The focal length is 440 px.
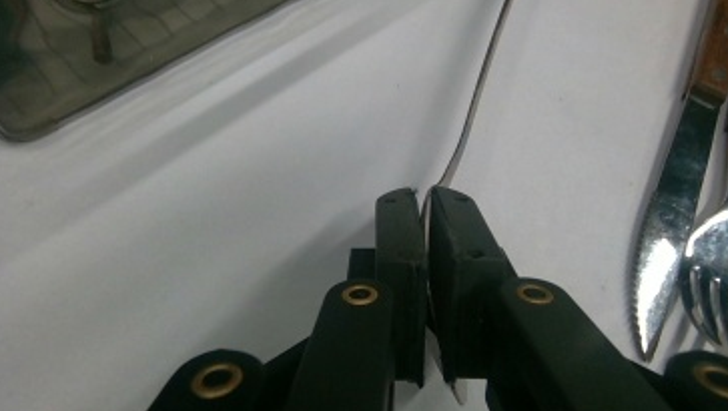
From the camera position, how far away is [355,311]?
6.8 centimetres

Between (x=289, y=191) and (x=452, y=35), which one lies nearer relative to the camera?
(x=289, y=191)

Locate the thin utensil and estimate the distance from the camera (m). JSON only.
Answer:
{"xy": [482, 85], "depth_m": 0.160}

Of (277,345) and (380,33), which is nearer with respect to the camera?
(277,345)

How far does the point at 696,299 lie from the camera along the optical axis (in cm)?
12.6

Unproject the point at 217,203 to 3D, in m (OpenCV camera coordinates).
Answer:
(-0.044, -0.001, 0.132)

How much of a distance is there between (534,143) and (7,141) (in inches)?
6.62

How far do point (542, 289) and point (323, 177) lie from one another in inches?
3.24

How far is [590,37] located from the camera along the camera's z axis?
0.177 m

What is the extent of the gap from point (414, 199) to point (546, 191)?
6.4 centimetres

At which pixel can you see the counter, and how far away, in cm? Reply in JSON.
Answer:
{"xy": [257, 205], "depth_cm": 13.3}

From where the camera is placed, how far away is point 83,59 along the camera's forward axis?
4.94 inches

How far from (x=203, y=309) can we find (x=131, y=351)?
0.064ft

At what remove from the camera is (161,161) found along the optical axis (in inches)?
5.36

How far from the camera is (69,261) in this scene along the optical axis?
12.1cm

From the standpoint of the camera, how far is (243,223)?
0.426ft

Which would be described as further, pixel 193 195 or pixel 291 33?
pixel 291 33

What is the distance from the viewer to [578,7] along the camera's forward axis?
18.5cm

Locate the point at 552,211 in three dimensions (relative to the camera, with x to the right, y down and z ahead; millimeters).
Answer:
(62, 2, 140)
